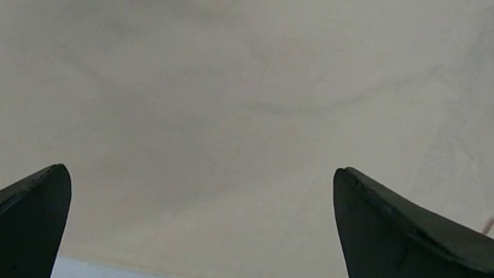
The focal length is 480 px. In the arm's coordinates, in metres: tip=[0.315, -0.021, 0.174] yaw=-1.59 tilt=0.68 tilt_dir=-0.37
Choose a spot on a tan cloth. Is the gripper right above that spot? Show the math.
Tan cloth: at (197, 7)
Where the gripper would land: (146, 88)
Error right in the picture: about 0.033 m
Error up in the picture: about 0.049 m
Picture right, in the arm's axes = (cos(yaw), sin(yaw)) = (cos(-1.59), sin(-1.59)) = (-0.019, -1.000)
Picture up, in the arm's axes = (-sin(yaw), cos(yaw)) = (1.000, -0.019)
Move = error right * picture right + error up * picture up = 0.033 * (-0.019, -1.000) + 0.049 * (1.000, -0.019) = (0.048, -0.034) m
Target = tip + move = (0.315, -0.021) + (0.048, -0.034) = (0.363, -0.055) m
Length of the move = sqrt(0.048^2 + (-0.034)^2) = 0.059 m
Lined up (within 0.02 m)? 0.059 >= 0.02, so no
